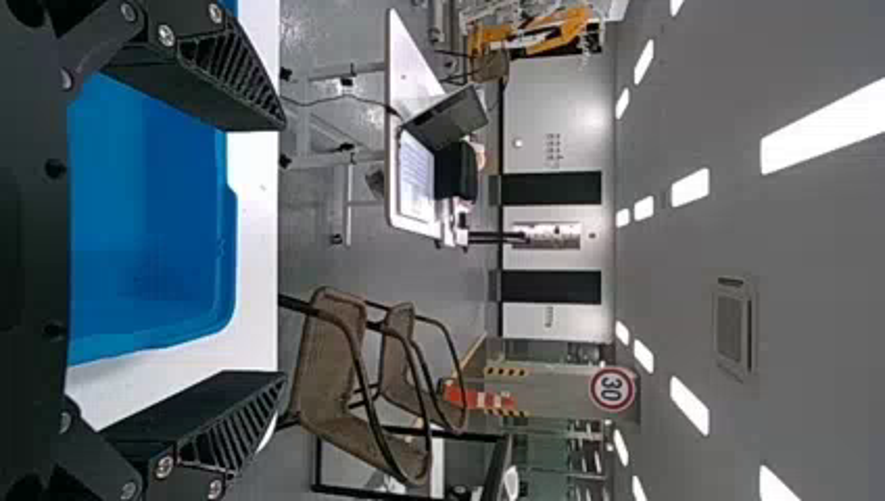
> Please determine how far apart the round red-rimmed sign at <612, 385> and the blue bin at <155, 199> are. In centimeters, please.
489.5
